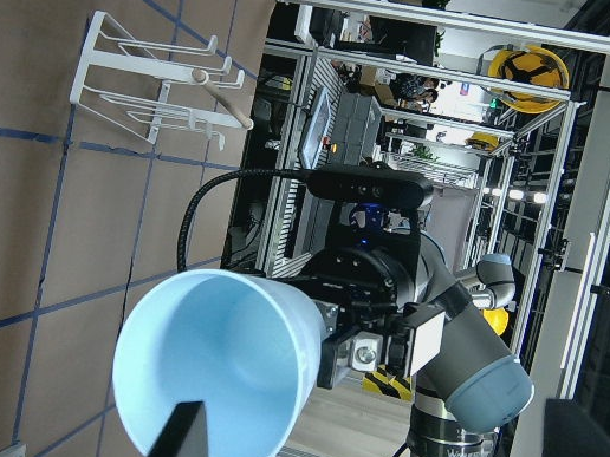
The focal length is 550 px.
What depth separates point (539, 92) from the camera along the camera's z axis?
1730 mm

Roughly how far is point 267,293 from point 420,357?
122 millimetres

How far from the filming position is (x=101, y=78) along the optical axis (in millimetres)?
794

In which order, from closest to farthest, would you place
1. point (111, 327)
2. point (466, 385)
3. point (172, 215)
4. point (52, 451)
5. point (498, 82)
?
1. point (466, 385)
2. point (52, 451)
3. point (111, 327)
4. point (172, 215)
5. point (498, 82)

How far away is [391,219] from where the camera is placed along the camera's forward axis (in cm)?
38.7

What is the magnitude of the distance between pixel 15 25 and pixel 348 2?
925 mm

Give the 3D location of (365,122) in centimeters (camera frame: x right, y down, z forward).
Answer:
(26.7, -46.7, 237.0)

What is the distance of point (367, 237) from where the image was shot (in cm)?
38.6

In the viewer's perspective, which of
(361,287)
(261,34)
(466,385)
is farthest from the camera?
(261,34)

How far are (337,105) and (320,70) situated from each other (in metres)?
0.367

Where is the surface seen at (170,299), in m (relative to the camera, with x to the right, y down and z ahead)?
(-0.055, 0.029, 0.231)

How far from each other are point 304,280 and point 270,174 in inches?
3.46

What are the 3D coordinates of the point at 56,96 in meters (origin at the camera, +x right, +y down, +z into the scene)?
(-0.320, -0.171, 0.717)

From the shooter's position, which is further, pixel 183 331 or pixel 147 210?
pixel 147 210

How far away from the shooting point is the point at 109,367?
1020 millimetres

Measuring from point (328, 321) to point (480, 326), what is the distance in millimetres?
209

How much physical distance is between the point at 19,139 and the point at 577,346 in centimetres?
121.9

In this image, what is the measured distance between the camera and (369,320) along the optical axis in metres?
0.304

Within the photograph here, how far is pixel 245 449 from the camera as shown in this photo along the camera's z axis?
0.770 ft

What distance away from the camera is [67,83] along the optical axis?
73.1 centimetres

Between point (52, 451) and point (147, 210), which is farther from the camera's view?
point (147, 210)

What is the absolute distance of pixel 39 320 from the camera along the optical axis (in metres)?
0.793

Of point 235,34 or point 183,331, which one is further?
point 235,34
